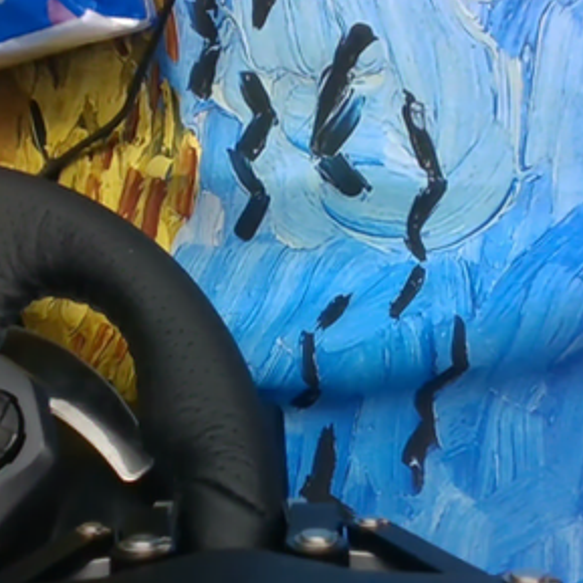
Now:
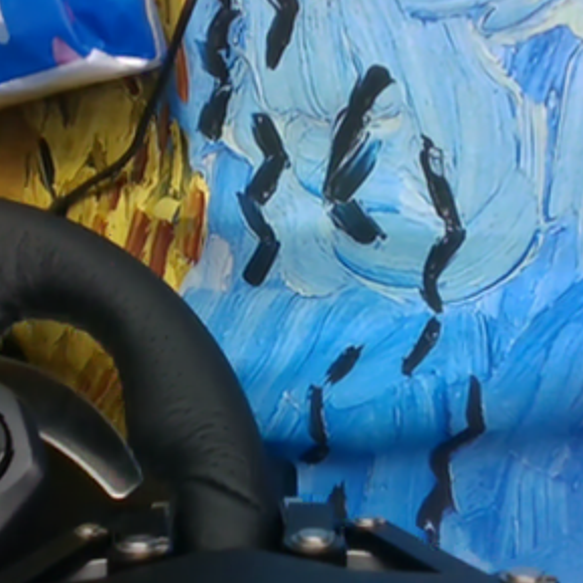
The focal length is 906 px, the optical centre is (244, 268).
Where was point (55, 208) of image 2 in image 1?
[48, 170]
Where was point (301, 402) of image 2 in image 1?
[294, 347]
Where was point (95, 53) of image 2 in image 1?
[89, 13]
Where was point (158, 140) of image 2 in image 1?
[149, 99]
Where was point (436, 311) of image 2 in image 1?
[420, 259]
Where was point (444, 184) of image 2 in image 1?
[426, 137]
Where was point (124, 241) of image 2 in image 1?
[117, 200]
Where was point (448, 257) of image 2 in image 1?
[431, 207]
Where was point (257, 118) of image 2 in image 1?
[244, 76]
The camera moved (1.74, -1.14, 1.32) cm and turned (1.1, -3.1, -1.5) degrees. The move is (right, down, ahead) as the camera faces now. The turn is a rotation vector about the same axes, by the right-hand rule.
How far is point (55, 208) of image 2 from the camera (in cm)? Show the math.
Same point in image 1: (48, 170)
Lens distortion: small
Without the rotation = (48, 170) rotated by (-1.1, 3.1, 1.5) degrees = (101, 184)
Shift in x = 101 - 55 = 46 px
Pixels from centre = 101 - 244 = -143 px
Depth = (focal length * move right - pixels from centre * move ahead) / shift = (906 * 1.74 - (-143) * 1.32) / 46 = (1576.44 - (-188.76)) / 46 = 1765.2 / 46 = 38.4 cm
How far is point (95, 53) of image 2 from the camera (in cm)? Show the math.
Same point in image 1: (89, 13)
Lens distortion: small
Without the rotation = (89, 13) rotated by (-1.1, 3.1, 1.5) degrees = (146, 30)
Shift in x = 146 - 95 = 51 px
Pixels from centre = 146 - 244 = -98 px
Depth = (focal length * move right - pixels from centre * move ahead) / shift = (906 * 1.74 - (-98) * 1.32) / 51 = (1576.44 - (-129.36)) / 51 = 1705.8 / 51 = 33.4 cm
